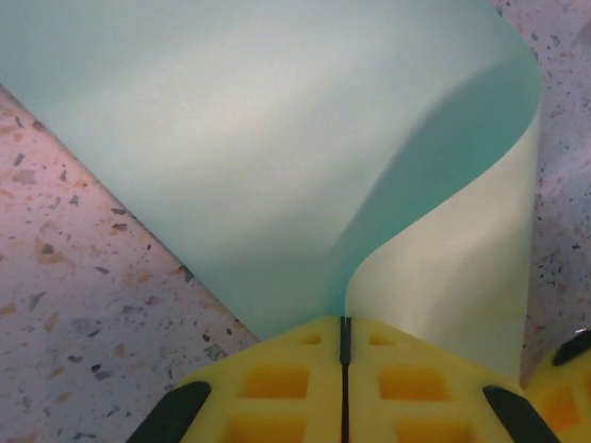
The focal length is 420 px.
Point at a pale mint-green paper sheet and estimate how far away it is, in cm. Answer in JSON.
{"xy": [280, 96], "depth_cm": 9.4}
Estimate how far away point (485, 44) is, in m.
0.113
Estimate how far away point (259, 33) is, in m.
0.093
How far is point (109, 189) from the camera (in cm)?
8.2
